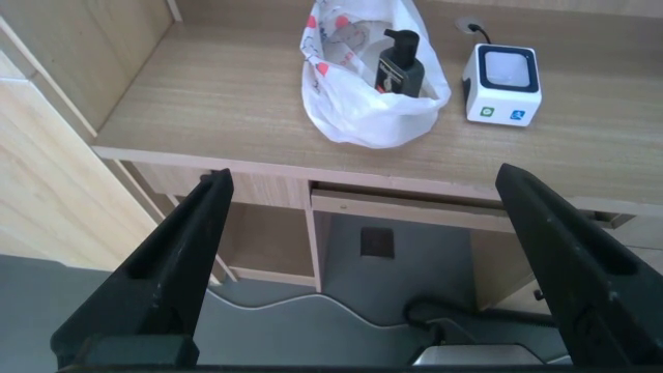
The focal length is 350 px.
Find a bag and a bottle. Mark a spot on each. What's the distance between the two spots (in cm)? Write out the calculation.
Bag: at (369, 118), depth: about 43.3 cm
Bottle: at (399, 79), depth: about 45.6 cm
Difference in the image plane: about 7.1 cm
Depth difference = 45.6 - 43.3 = 2.3 cm
Distance = sqrt(difference in the image plane^2 + depth difference^2) = sqrt(7.1^2 + 2.3^2) = 7.5 cm
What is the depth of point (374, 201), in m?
0.562
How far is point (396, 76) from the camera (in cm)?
45.7
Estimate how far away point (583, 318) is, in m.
0.085
